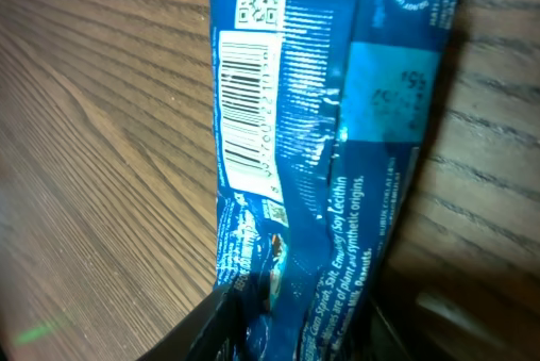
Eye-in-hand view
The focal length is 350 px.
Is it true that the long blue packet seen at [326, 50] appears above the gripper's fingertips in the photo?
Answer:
yes
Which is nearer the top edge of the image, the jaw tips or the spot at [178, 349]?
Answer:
the jaw tips
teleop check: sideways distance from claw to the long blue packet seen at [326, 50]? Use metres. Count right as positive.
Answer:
+0.006
